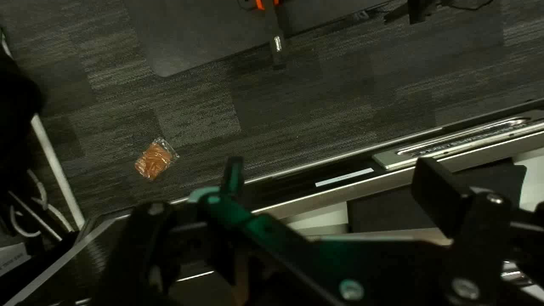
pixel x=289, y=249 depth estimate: 0.083 m
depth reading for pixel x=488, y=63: 1.157 m
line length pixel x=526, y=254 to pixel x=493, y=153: 0.251 m
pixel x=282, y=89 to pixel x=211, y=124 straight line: 0.310 m
